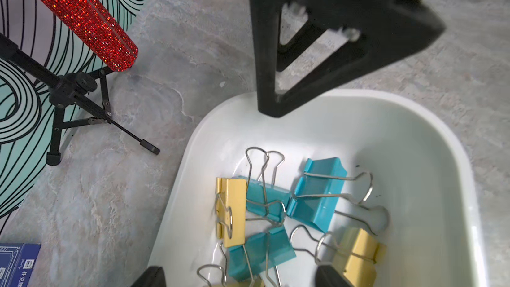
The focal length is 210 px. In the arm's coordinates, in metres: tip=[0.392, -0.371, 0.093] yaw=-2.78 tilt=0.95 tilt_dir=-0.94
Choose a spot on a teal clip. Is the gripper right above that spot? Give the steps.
Teal clip: pixel (278, 246)
Spot straight below the gripper: (274, 270)
Gap right in the picture ≈ 0.006 m
Gap up in the picture ≈ 0.016 m
Picture right, in the arm's axes = (cos(yaw), sin(yaw)) = (cos(-2.78), sin(-2.78)) = (-0.935, -0.354)
Picture up, in the arm's axes = (-sin(yaw), cos(yaw)) = (0.354, -0.935)
Move = gap right × picture right + gap up × picture up = 0.006 × (-0.935, -0.354) + 0.016 × (0.354, -0.935) = (0.000, -0.017) m
New position = tip + move = (0.392, -0.371) + (0.000, -0.017) = (0.392, -0.388) m
Distance to move = √(0.000² + (-0.017)²) = 0.017 m
Lined up (within 0.02 m)? 0.017 < 0.02, so yes
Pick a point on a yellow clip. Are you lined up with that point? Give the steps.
Yellow clip: pixel (231, 188)
Spot straight below the gripper: (274, 270)
Gap right in the picture ≈ -0.028 m
Gap up in the picture ≈ 0.058 m
Picture right, in the arm's axes = (cos(yaw), sin(yaw)) = (cos(-2.78), sin(-2.78)) = (-0.935, -0.354)
Picture up, in the arm's axes = (-sin(yaw), cos(yaw)) = (0.354, -0.935)
Move = gap right × picture right + gap up × picture up = -0.028 × (-0.935, -0.354) + 0.058 × (0.354, -0.935) = (0.047, -0.044) m
New position = tip + move = (0.392, -0.371) + (0.047, -0.044) = (0.439, -0.415) m
Distance to move = √(0.047² + (-0.044)²) = 0.064 m
Lined up (within 0.02 m)? 0.064 ≥ 0.02, so no
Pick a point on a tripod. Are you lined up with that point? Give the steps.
Tripod: pixel (74, 82)
Spot straight below the gripper: (274, 270)
Gap right in the picture ≈ -0.210 m
Gap up in the picture ≈ 0.185 m
Picture right, in the arm's axes = (cos(yaw), sin(yaw)) = (cos(-2.78), sin(-2.78)) = (-0.935, -0.354)
Picture up, in the arm's axes = (-sin(yaw), cos(yaw)) = (0.354, -0.935)
Move = gap right × picture right + gap up × picture up = -0.210 × (-0.935, -0.354) + 0.185 × (0.354, -0.935) = (0.262, -0.099) m
New position = tip + move = (0.392, -0.371) + (0.262, -0.099) = (0.654, -0.470) m
Distance to move = √(0.262² + (-0.099)²) = 0.280 m
Lined up (within 0.02 m)? 0.280 ≥ 0.02, so no
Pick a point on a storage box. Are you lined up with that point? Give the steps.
Storage box: pixel (2, 266)
Spot straight below the gripper: (274, 270)
Gap right in the picture ≈ -0.318 m
Gap up in the picture ≈ 0.001 m
Picture right, in the arm's axes = (cos(yaw), sin(yaw)) = (cos(-2.78), sin(-2.78)) = (-0.935, -0.354)
Picture up, in the arm's axes = (-sin(yaw), cos(yaw)) = (0.354, -0.935)
Move = gap right × picture right + gap up × picture up = -0.318 × (-0.935, -0.354) + 0.001 × (0.354, -0.935) = (0.298, 0.112) m
New position = tip + move = (0.392, -0.371) + (0.298, 0.112) = (0.690, -0.259) m
Distance to move = √(0.298² + 0.112²) = 0.318 m
Lined up (within 0.02 m)? 0.318 ≥ 0.02, so no
